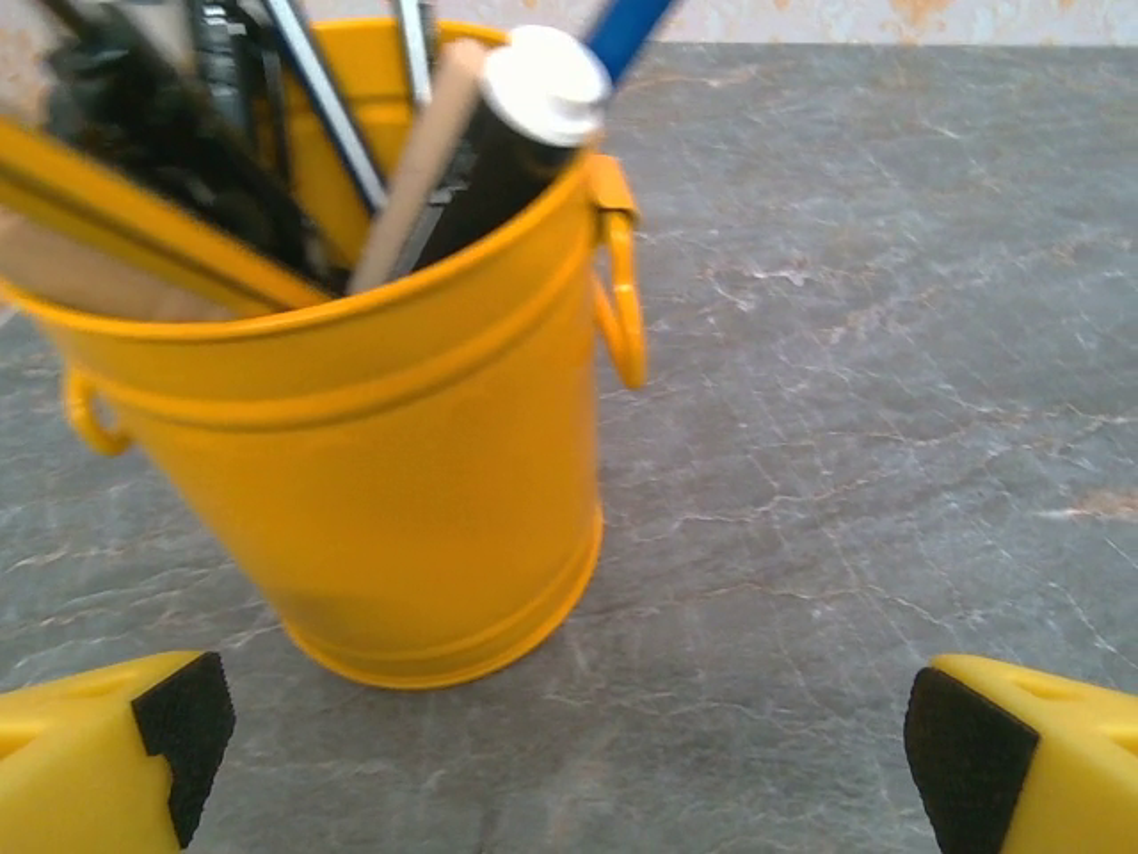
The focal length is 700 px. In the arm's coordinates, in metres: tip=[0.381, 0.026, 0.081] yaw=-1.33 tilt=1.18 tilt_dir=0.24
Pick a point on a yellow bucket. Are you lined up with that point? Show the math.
Yellow bucket: pixel (384, 449)
Where the gripper would land, going straight down: (578, 821)
Error right in the image ≈ -0.027 m
Error up in the image ≈ 0.029 m
Image right, in the arm's axes = (cos(yaw), sin(yaw)) = (cos(-1.33), sin(-1.33)) = (0.238, -0.971)
Image up, in the arm's axes = (-sin(yaw), cos(yaw)) = (0.971, 0.238)
Move = error right × image right + error up × image up = -0.027 × (0.238, -0.971) + 0.029 × (0.971, 0.238) = (0.022, 0.033) m
Goal = tip + move = (0.381, 0.026) + (0.022, 0.033) = (0.403, 0.059) m
Length of the move = √(0.022² + 0.033²) = 0.040 m
Lined up (within 0.02 m)? 0.040 ≥ 0.02, so no
